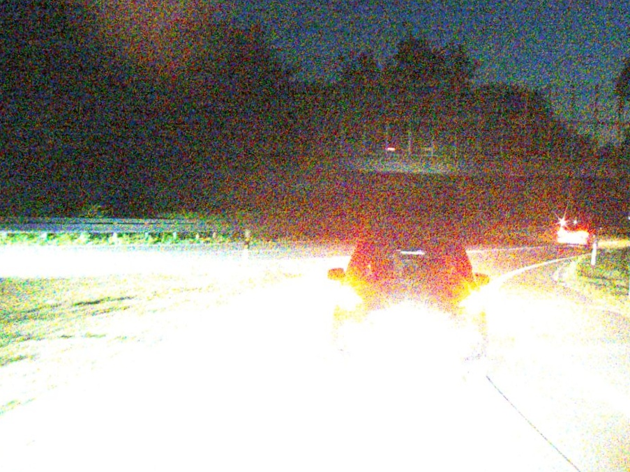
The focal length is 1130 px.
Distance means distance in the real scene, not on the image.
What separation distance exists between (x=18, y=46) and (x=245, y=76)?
19191 mm

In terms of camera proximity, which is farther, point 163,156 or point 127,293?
point 163,156

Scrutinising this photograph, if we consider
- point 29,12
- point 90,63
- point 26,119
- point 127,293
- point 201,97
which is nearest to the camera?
point 127,293

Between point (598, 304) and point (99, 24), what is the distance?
48.0m

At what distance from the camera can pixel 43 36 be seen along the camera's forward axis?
65.8 metres

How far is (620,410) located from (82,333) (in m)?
7.38

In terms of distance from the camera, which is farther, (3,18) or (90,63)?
(90,63)

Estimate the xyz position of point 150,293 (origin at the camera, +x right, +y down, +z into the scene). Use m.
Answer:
(-3.15, 1.07, 21.87)

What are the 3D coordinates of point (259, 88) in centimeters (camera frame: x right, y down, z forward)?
(-383, -987, 7918)

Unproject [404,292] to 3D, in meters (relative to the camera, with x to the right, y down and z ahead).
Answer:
(0.82, 0.49, 10.34)

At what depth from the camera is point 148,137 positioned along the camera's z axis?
7576 centimetres

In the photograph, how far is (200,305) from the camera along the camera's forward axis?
62.8 ft

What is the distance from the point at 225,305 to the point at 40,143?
148 ft

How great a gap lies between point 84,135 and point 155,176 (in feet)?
37.9

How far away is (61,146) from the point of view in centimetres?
6282

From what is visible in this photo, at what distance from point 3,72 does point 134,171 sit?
42.4ft

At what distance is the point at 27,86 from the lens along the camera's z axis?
6597cm

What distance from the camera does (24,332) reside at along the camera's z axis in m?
15.3

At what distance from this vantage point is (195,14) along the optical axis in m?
79.1

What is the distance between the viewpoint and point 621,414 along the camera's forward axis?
10066 mm

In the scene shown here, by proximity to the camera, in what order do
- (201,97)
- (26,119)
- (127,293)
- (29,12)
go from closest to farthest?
(127,293), (26,119), (29,12), (201,97)

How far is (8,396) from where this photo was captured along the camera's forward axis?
9.29 metres

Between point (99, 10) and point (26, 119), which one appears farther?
point (99, 10)
